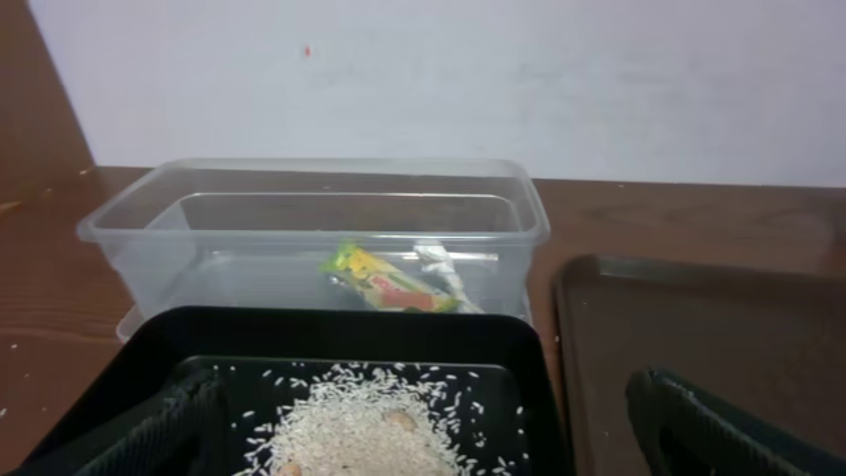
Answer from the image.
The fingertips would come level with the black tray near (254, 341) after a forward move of 17.8 centimeters.
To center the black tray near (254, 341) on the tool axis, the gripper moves 12.5 centimeters to the left and 13.4 centimeters down.
